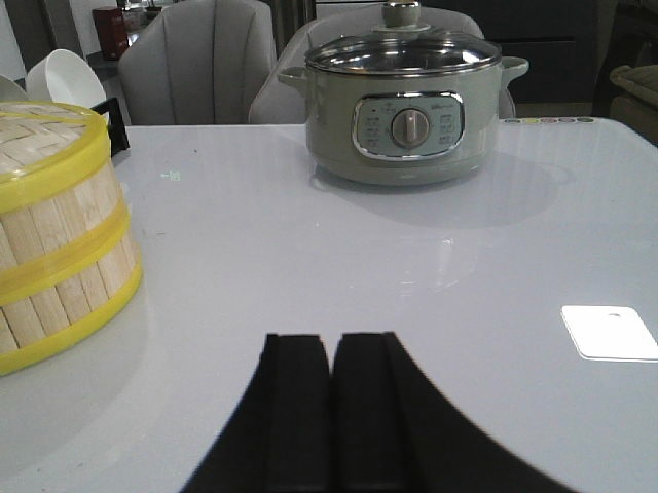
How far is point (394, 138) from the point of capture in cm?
54.8

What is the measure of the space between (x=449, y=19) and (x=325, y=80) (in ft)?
1.700

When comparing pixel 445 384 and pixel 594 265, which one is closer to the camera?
pixel 445 384

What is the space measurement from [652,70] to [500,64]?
3.858 feet

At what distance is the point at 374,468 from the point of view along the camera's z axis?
80 millimetres

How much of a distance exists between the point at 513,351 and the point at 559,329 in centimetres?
4.5

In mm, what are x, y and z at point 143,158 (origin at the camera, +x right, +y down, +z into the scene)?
(-271, -113, 757)

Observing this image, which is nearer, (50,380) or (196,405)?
(196,405)

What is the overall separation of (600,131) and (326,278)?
1.836ft

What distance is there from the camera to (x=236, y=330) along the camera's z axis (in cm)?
39.5

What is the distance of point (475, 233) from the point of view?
0.506m

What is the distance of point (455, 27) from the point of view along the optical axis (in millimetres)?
954

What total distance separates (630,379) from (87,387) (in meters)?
0.358

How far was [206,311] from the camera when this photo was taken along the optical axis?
418mm

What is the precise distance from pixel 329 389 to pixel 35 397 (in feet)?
1.057

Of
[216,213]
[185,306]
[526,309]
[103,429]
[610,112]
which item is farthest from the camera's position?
[610,112]

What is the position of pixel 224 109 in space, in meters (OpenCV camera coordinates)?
(-0.304, -0.378, 1.529)

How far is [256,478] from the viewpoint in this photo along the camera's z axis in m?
0.073

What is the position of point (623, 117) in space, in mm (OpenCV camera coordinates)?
(895, -352, 1535)

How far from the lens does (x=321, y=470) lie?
0.077 metres

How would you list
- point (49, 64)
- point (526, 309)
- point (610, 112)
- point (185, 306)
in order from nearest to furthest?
point (526, 309)
point (185, 306)
point (49, 64)
point (610, 112)

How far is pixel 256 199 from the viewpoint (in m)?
0.610

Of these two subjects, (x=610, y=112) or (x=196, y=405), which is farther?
(x=610, y=112)
